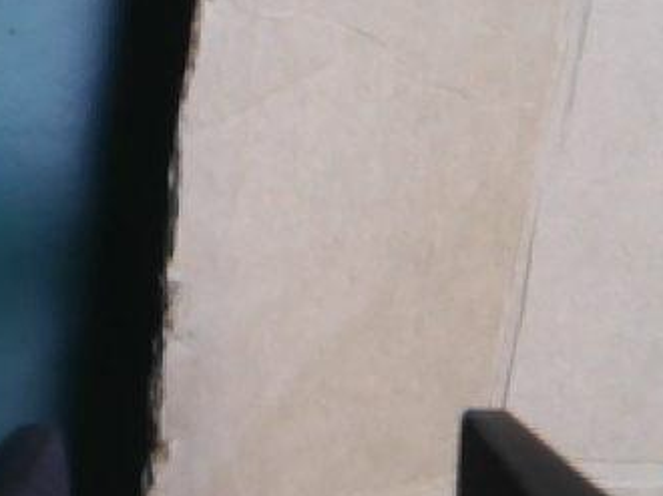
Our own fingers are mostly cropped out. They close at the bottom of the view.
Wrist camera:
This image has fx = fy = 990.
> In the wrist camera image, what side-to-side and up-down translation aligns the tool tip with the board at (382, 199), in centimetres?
right by 2.6 cm, up by 0.5 cm
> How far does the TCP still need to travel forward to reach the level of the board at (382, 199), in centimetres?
approx. 9.4 cm
